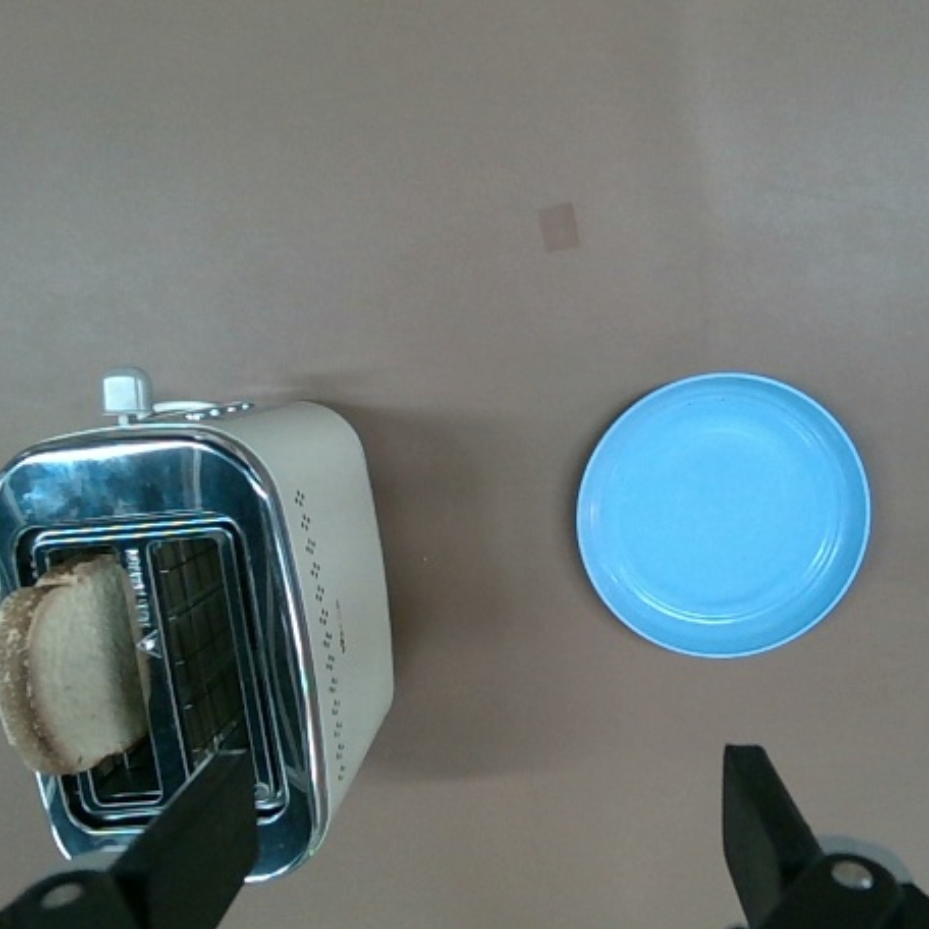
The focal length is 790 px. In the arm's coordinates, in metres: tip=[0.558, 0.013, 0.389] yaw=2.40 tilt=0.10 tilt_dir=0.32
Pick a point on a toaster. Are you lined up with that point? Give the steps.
Toaster: pixel (192, 620)
Spot straight below the gripper: (556, 454)
Error right in the image ≈ -0.190 m
Error up in the image ≈ -0.060 m
Image right, in the arm's axes = (cos(yaw), sin(yaw)) = (cos(2.40), sin(2.40)) = (-0.737, 0.675)
Image up, in the arm's axes = (-sin(yaw), cos(yaw)) = (-0.675, -0.737)
Move = error right · image right + error up · image up = -0.190 · (-0.737, 0.675) + (-0.060) · (-0.675, -0.737) = (0.181, -0.084) m
Goal = tip + move = (0.558, 0.013) + (0.181, -0.084) = (0.739, -0.071) m
Distance to move = √(0.181² + (-0.084)²) = 0.200 m
Lined up (within 0.02 m)? 0.200 ≥ 0.02, so no
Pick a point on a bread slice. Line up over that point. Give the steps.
Bread slice: pixel (66, 661)
Spot straight below the gripper: (556, 454)
Error right in the image ≈ -0.226 m
Error up in the image ≈ -0.061 m
Image right, in the arm's axes = (cos(yaw), sin(yaw)) = (cos(2.40), sin(2.40)) = (-0.737, 0.675)
Image up, in the arm's axes = (-sin(yaw), cos(yaw)) = (-0.675, -0.737)
Move = error right · image right + error up · image up = -0.226 · (-0.737, 0.675) + (-0.061) · (-0.675, -0.737) = (0.208, -0.108) m
Goal = tip + move = (0.558, 0.013) + (0.208, -0.108) = (0.766, -0.095) m
Distance to move = √(0.208² + (-0.108)²) = 0.234 m
Lined up to begin with (within 0.02 m)? 0.234 ≥ 0.02, so no
